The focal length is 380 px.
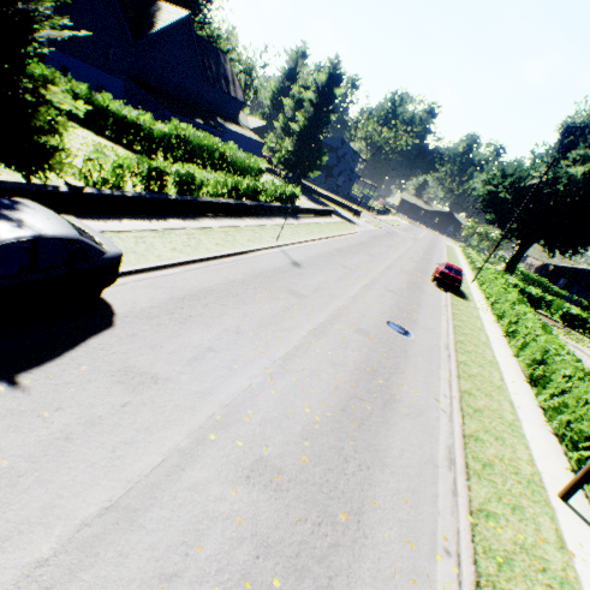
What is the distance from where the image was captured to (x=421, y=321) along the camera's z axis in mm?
17744

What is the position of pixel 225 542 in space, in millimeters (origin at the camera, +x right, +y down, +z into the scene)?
(-851, 2995, 4532)

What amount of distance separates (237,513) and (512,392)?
1233 centimetres

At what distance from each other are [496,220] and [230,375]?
62.2m

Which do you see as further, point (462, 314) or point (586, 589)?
point (462, 314)

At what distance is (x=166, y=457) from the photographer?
5.23 meters

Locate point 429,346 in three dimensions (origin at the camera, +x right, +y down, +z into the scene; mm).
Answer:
(5080, 1985, 14957)

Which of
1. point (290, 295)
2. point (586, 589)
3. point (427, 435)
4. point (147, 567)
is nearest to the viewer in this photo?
point (147, 567)

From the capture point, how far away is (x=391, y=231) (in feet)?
175

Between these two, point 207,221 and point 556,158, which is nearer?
point 207,221

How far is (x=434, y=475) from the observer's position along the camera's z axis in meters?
7.69

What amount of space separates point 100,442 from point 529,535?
754 cm

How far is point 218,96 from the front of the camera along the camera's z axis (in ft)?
151

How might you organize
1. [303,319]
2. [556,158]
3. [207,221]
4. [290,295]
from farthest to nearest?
[556,158] > [207,221] > [290,295] > [303,319]

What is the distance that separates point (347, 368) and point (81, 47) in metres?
40.9

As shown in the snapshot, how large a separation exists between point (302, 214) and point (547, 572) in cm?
2697

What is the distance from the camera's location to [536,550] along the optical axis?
682cm

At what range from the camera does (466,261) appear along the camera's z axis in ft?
187

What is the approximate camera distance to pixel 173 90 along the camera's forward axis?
39.4 m

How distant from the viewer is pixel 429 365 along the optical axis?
42.9ft

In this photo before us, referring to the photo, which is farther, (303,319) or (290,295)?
(290,295)

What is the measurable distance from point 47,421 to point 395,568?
515 cm

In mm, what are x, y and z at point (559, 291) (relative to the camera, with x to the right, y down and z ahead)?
(43298, -501, 66253)
